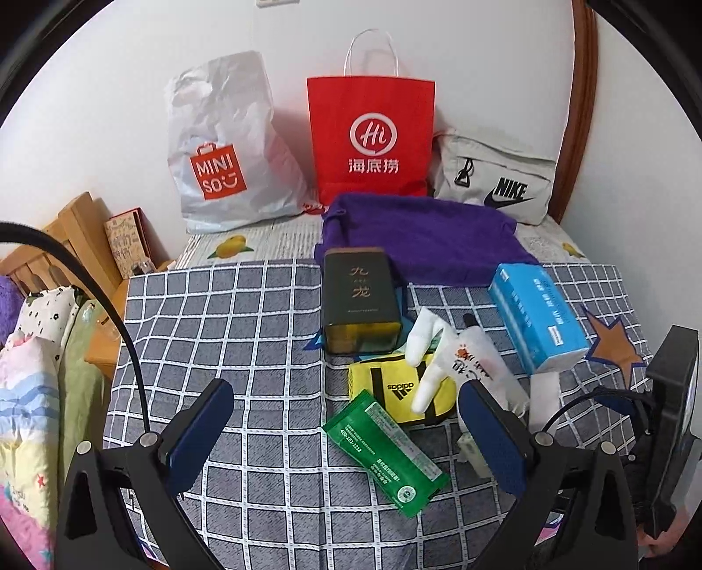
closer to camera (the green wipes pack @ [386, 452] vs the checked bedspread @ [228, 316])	the green wipes pack
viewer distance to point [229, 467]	21 cm
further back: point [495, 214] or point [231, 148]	point [495, 214]
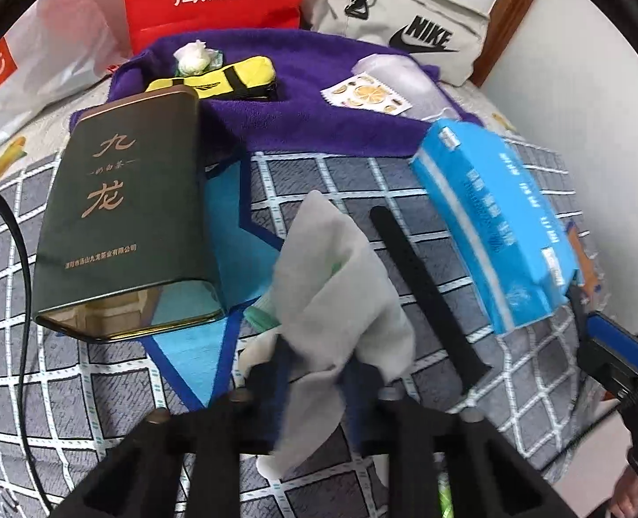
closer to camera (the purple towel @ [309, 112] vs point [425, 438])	point [425, 438]
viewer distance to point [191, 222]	9 cm
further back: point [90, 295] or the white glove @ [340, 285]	the white glove @ [340, 285]
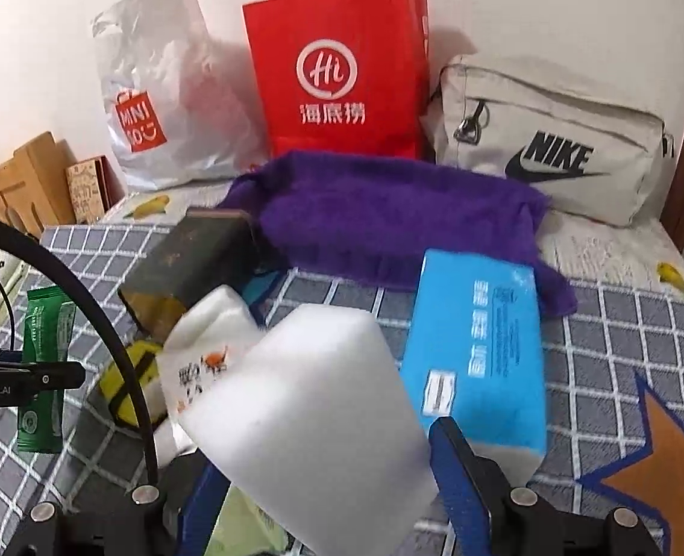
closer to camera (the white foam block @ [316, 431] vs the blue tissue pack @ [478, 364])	the white foam block
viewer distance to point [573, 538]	5 cm
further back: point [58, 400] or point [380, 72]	point [380, 72]
